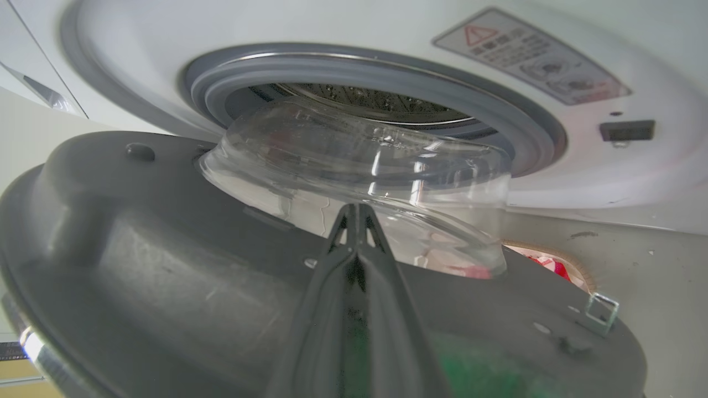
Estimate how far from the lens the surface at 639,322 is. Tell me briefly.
It's 443 mm away.

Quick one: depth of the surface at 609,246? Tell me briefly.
Around 490 mm.

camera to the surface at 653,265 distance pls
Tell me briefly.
Roughly 443 mm.

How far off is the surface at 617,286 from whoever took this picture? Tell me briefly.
About 473 mm from the camera.

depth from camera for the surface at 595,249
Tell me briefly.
505 mm, roughly.

